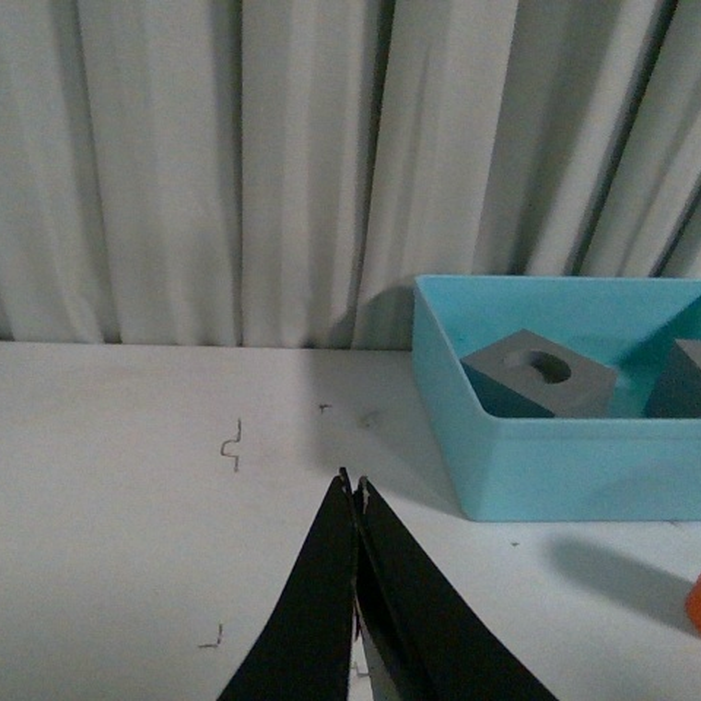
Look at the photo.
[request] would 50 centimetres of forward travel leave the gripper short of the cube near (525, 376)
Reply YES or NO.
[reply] NO
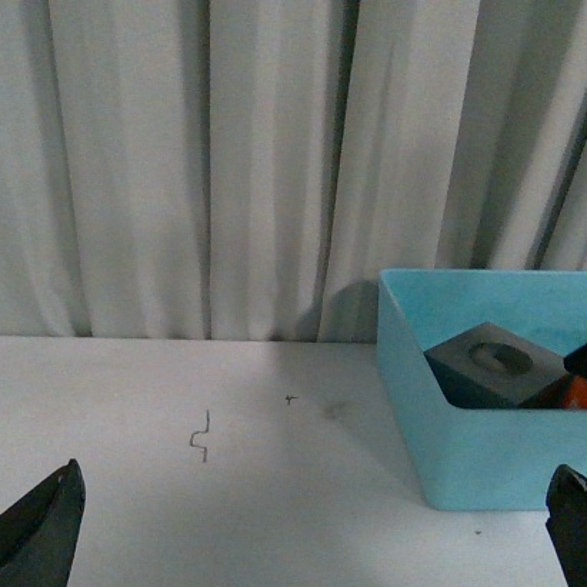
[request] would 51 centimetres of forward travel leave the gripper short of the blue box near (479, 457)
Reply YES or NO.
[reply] NO
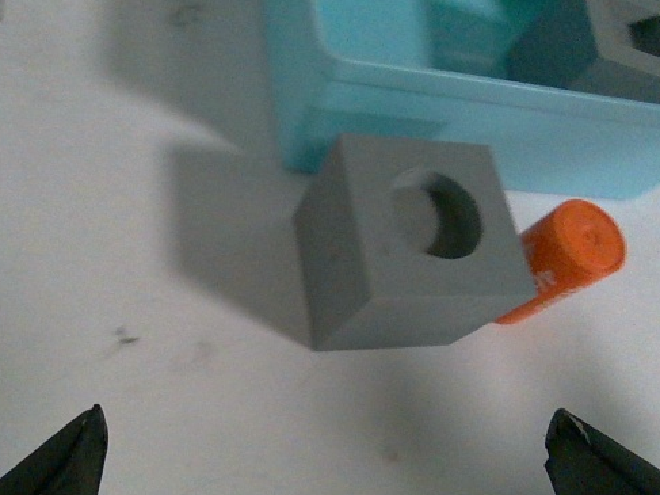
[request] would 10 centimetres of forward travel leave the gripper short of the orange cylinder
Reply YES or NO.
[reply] YES
